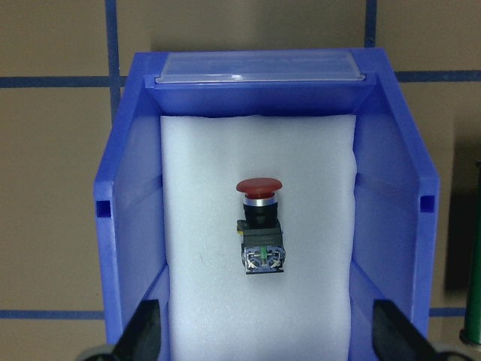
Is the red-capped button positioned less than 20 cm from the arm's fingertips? Yes
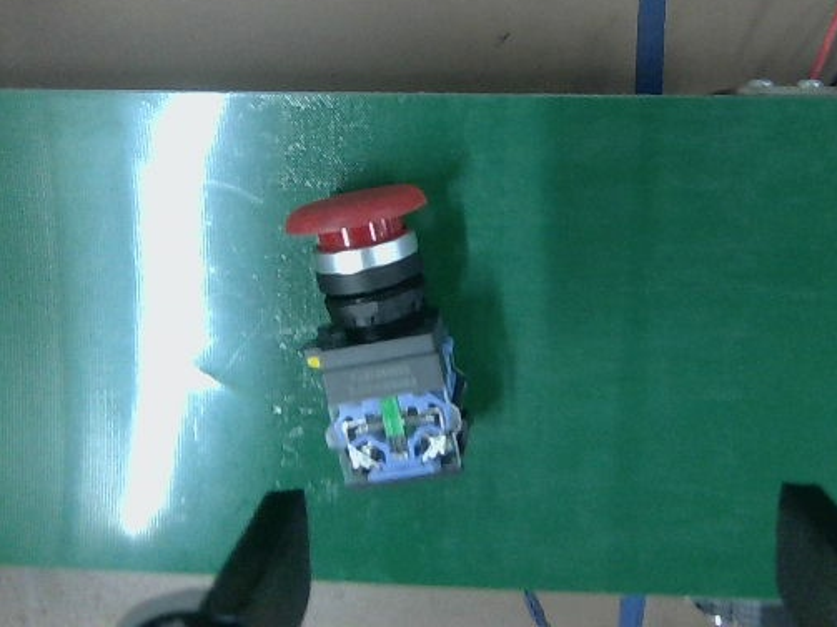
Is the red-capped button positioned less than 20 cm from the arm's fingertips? Yes
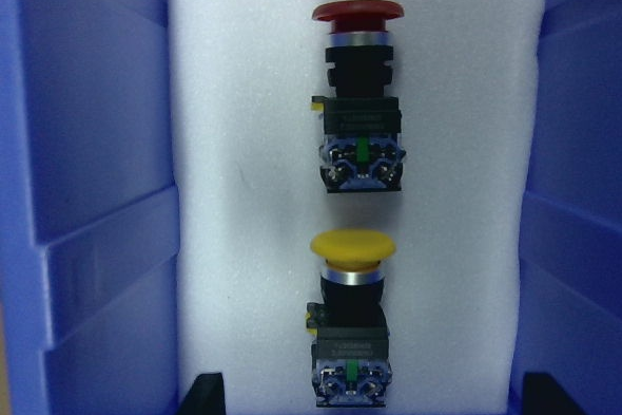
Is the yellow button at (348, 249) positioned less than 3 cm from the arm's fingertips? No
